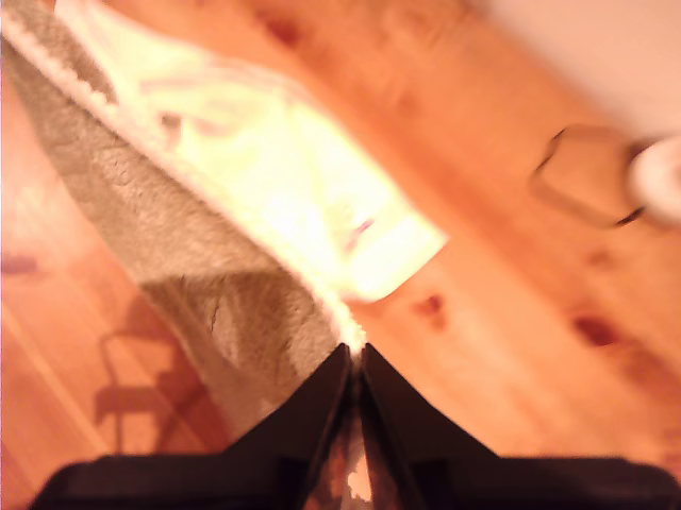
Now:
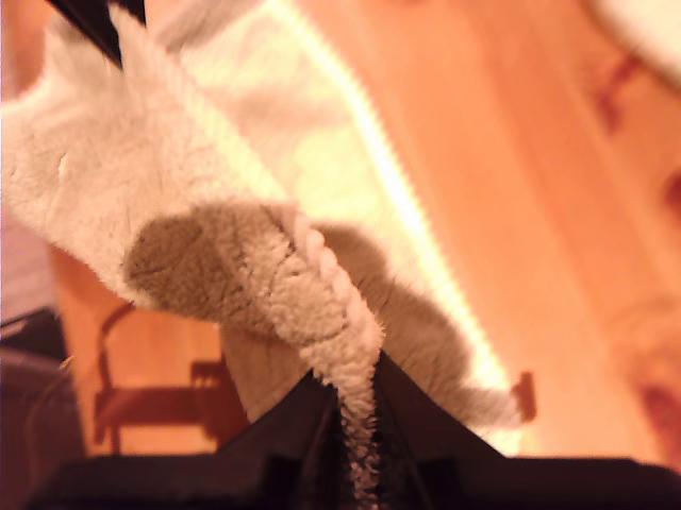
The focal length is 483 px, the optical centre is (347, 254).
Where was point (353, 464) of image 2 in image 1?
moved
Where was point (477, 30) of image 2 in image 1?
[108, 282]
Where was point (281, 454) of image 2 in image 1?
on the gripper
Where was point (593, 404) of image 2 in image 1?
out of view
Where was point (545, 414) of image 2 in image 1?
out of view
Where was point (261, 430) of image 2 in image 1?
on the gripper
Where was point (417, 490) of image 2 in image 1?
on the gripper
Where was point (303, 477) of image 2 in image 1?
on the gripper
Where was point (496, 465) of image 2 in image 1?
on the gripper
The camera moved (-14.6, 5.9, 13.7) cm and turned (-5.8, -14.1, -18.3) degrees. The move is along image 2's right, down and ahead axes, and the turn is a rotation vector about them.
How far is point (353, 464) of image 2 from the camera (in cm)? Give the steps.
In image 1: it moved, so can't triangulate
Depth ≈ 10.6 cm
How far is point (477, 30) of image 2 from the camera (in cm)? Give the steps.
In image 1: (108, 282)
Lens distortion: small
Corrected for the turn = (108, 282) rotated by (5.8, 14.1, 18.3) degrees = (250, 181)
Parallax in x = 250 - 477 = -227 px
Pixels from centre = 250 - 347 = -97 px
Depth = (focal length * move right - pixels from centre * move ahead) / parallax = (483 * (-14.6) - (-97) * 13.7) / (-227) = (-7051.8 - (-1328.9)) / (-227) = -5722.9 / (-227) = 25.2 cm
